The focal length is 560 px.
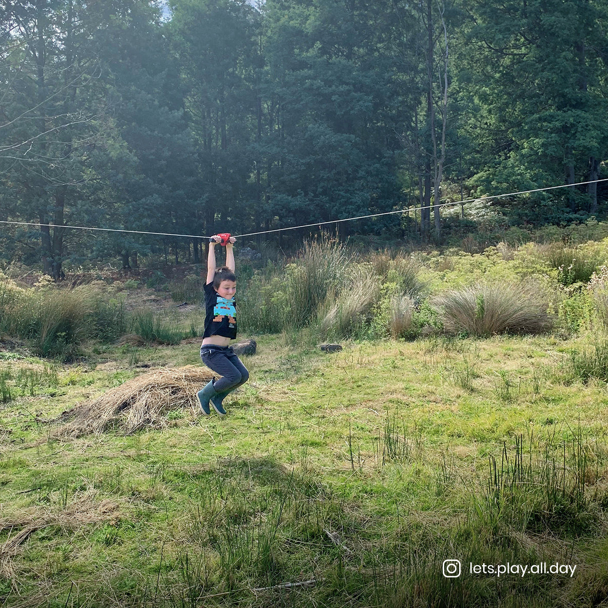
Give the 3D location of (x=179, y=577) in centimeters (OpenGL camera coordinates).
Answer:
(-57, -124, -254)

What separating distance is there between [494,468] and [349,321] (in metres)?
5.36

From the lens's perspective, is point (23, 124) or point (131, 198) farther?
point (131, 198)

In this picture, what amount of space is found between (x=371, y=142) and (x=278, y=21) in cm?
707

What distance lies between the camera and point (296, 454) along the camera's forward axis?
4.00 metres

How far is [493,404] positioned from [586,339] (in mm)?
2390

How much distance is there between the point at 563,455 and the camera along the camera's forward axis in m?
3.42

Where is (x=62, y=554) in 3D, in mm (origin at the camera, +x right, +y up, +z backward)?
(-1201, -1246, -2777)

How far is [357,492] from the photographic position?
3.36 m

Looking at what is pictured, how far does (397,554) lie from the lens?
8.67ft

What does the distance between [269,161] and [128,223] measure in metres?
7.41

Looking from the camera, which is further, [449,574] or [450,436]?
[450,436]

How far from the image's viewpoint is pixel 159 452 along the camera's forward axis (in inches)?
164

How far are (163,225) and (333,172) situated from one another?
7.51 m

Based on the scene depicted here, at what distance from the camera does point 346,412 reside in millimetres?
4954

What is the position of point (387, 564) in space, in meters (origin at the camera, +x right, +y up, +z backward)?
(0.39, -1.21, -2.60)

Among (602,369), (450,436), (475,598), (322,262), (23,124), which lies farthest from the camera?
(23,124)

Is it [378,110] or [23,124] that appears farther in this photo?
[378,110]

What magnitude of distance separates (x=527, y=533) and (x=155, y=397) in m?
3.49

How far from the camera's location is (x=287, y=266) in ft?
34.7

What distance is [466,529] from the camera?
110 inches

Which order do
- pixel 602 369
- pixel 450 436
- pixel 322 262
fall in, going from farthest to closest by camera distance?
1. pixel 322 262
2. pixel 602 369
3. pixel 450 436

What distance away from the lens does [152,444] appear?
438cm
